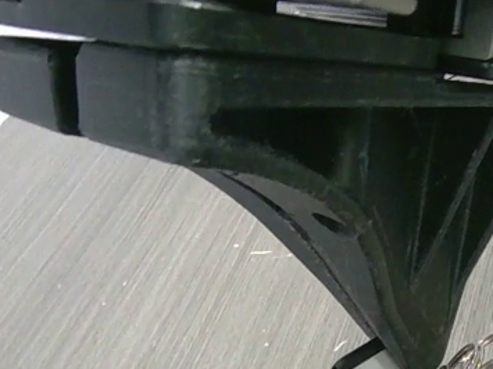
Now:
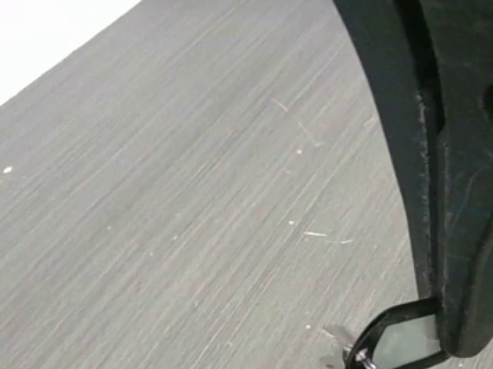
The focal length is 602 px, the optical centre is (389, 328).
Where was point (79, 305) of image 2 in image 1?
[40, 368]
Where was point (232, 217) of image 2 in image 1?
[178, 251]
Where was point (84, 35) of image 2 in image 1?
hidden
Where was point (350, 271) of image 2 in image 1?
[300, 281]
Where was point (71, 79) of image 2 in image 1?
[4, 149]
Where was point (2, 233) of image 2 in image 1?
out of view
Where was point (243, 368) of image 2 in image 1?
out of view
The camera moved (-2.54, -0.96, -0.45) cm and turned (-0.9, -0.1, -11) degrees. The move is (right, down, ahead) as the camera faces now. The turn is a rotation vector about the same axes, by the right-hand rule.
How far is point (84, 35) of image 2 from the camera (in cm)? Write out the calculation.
Match in image 1: hidden, so can't triangulate
Estimated depth ~ 70.7 cm
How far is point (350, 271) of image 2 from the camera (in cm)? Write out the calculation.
Match in image 1: (300, 281)
Lens distortion: small
Without the rotation = (300, 281) rotated by (0.9, 0.1, 11) degrees = (312, 255)
Shift in x = 312 - 350 = -38 px
Pixels from centre = 312 - 389 = -77 px
Depth = (focal length * move right - pixels from centre * move ahead) / shift = (602 * (-2.54) - (-77) * (-0.45)) / (-38) = (-1529.08 - 34.65) / (-38) = -1563.73 / (-38) = 41.2 cm
